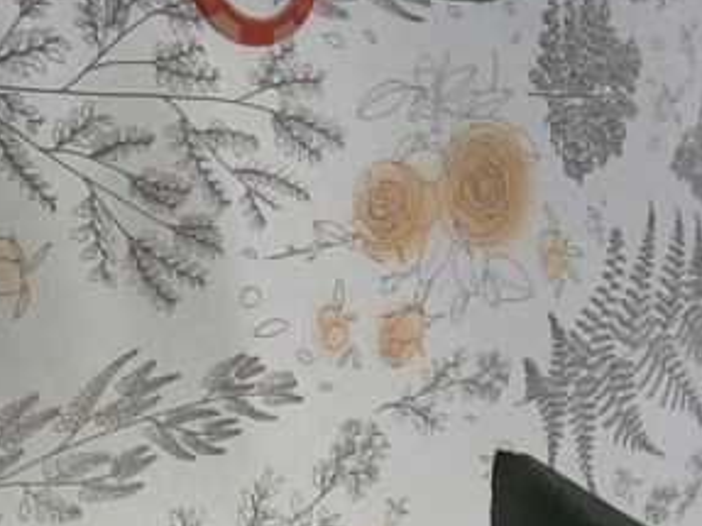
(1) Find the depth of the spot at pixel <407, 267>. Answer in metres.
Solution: The spot at pixel <407, 267> sits about 0.296 metres away.
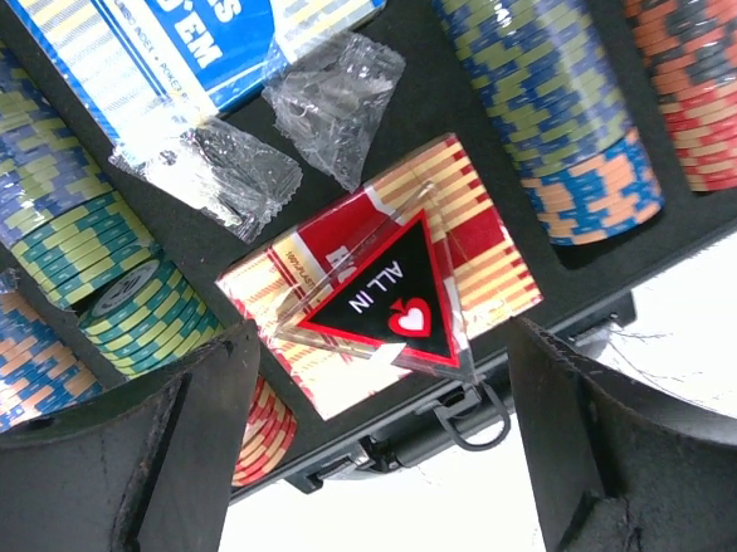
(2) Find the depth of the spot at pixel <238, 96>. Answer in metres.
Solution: The spot at pixel <238, 96> sits about 0.145 metres away.
